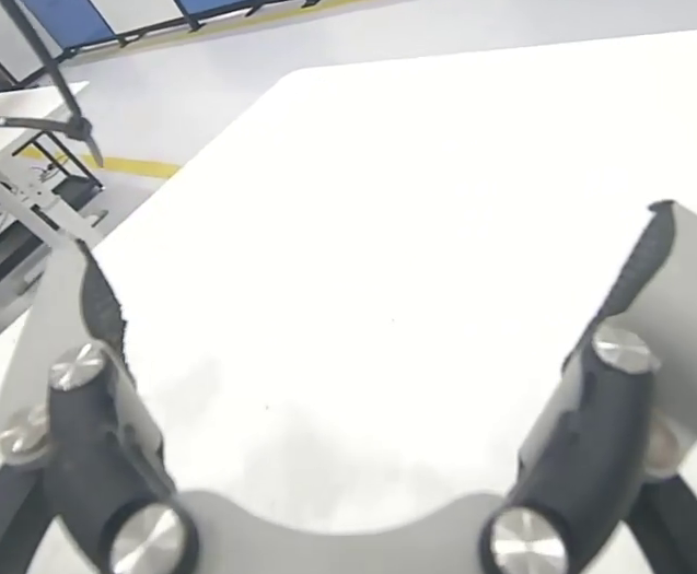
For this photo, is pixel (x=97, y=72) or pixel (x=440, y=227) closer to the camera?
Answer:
Pixel (x=440, y=227)
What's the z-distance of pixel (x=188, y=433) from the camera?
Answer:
32.2 centimeters
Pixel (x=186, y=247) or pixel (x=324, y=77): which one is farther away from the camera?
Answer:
Pixel (x=324, y=77)
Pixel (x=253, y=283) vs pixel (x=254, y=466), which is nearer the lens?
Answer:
Pixel (x=254, y=466)
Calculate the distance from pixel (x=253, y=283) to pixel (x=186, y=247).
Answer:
10.9 centimeters
